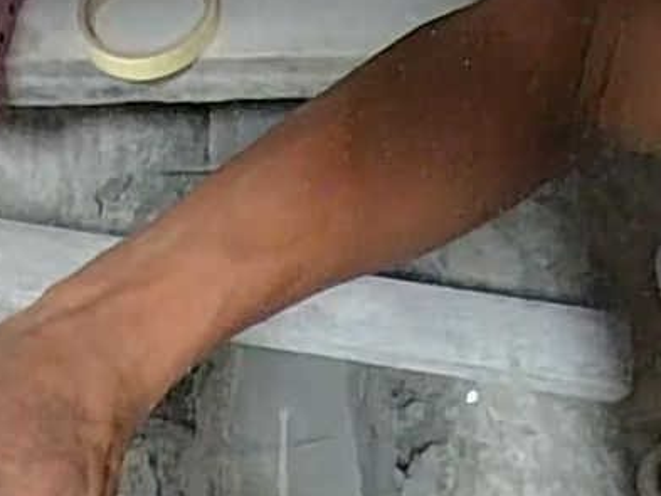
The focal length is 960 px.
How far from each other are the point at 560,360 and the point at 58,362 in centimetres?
39.8

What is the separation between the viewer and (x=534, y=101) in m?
0.332

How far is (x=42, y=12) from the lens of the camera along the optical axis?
577 mm

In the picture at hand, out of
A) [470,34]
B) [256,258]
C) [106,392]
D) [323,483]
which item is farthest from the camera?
[323,483]

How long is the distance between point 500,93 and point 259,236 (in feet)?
0.323

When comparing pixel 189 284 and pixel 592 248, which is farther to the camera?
pixel 592 248

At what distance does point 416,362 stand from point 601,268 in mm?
190

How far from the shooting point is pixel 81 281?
11.74 inches

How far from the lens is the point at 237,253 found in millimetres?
304

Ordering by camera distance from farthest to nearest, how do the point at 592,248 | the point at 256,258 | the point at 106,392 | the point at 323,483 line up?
the point at 592,248
the point at 323,483
the point at 256,258
the point at 106,392

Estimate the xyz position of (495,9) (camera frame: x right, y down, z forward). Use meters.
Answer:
(0.059, -0.086, 0.347)

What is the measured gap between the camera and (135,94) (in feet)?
1.979

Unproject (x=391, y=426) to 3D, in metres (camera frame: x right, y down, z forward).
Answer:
(0.038, 0.115, 0.629)

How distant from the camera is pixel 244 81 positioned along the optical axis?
1.938 ft

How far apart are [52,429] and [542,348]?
40.1 cm

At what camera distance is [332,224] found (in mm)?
317

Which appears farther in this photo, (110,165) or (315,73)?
(110,165)

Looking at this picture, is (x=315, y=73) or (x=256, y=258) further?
(x=315, y=73)

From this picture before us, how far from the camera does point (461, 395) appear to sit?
2.184ft

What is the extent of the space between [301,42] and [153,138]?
0.238m

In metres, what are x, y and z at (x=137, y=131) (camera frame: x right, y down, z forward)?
(-0.160, -0.096, 0.777)

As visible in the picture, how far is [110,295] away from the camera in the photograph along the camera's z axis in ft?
0.954

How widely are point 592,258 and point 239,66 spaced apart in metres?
0.305
